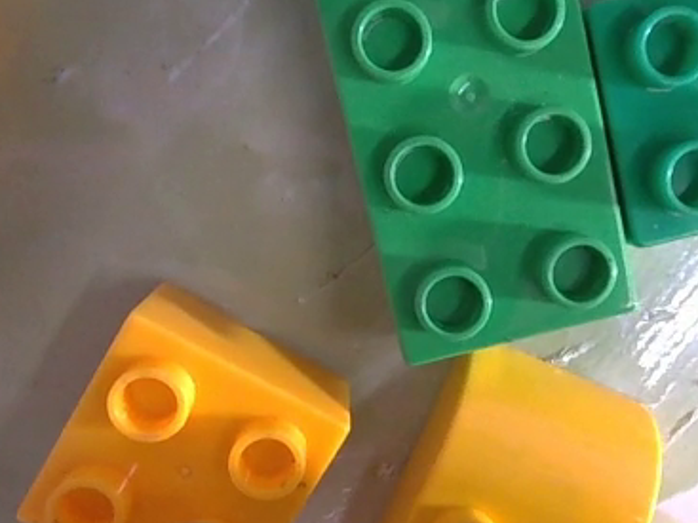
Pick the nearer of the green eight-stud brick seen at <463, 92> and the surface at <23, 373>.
The green eight-stud brick seen at <463, 92>

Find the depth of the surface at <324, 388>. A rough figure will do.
Approximately 11 cm

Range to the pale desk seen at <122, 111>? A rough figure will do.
Approximately 11 cm

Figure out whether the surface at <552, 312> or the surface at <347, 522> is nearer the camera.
The surface at <552, 312>

